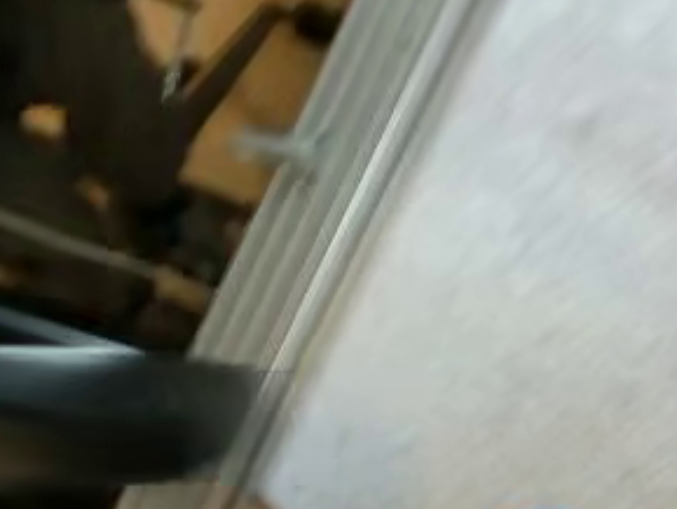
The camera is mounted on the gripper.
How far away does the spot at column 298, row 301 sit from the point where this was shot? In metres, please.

0.618 m

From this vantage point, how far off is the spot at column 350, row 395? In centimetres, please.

57.9 cm

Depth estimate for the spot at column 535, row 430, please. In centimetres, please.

48.0 cm

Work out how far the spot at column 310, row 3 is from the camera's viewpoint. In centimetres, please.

205.5 cm

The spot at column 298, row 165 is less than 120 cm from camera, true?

yes

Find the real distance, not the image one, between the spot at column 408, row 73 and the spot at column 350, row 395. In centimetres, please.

13.4 cm

